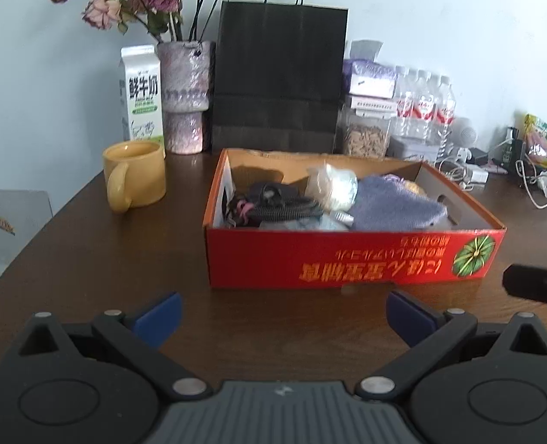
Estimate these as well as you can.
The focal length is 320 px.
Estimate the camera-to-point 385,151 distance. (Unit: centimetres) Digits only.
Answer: 70.3
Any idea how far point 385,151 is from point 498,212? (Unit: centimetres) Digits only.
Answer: 29.8
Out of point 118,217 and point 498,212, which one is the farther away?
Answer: point 498,212
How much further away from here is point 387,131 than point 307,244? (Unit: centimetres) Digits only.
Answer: 35.8
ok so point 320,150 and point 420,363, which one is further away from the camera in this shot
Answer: point 320,150
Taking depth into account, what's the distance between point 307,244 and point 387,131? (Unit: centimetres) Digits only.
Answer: 47.0
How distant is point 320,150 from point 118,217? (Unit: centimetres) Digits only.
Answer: 42.9
